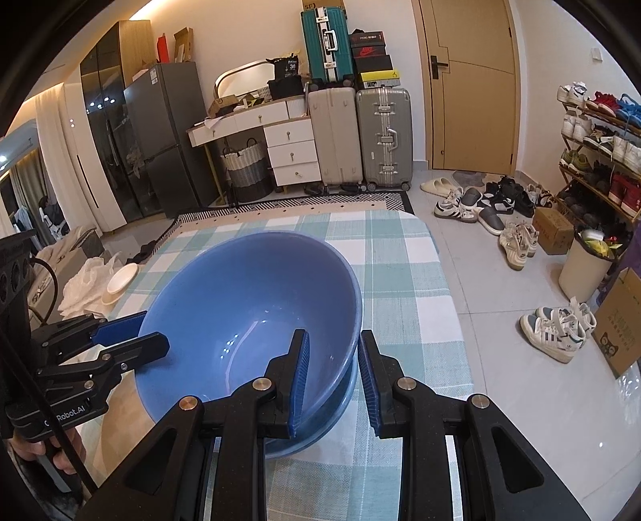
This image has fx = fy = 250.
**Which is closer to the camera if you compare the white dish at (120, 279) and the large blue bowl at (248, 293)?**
the large blue bowl

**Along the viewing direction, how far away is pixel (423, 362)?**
around 298 mm

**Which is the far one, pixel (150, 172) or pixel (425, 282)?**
pixel (150, 172)

